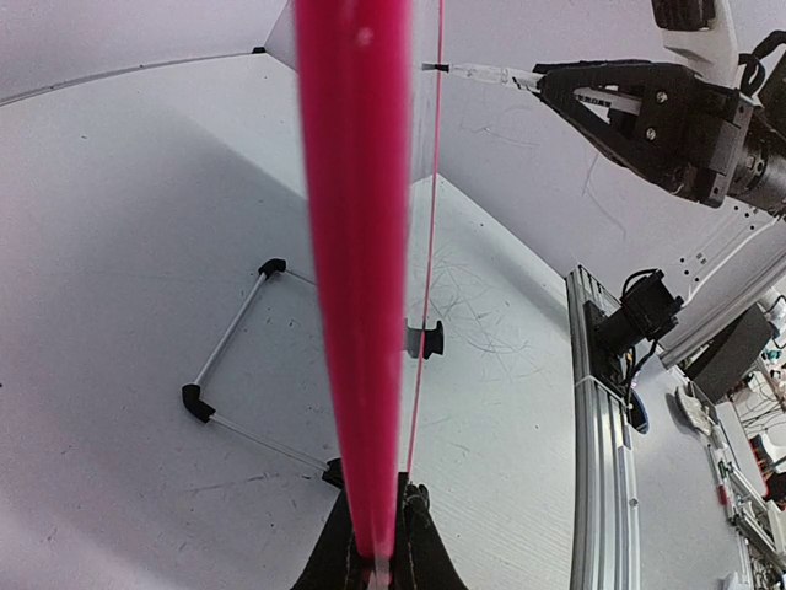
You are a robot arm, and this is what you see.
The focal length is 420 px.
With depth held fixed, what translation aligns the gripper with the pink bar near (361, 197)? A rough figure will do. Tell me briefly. 0 in to the left and 3 in up.
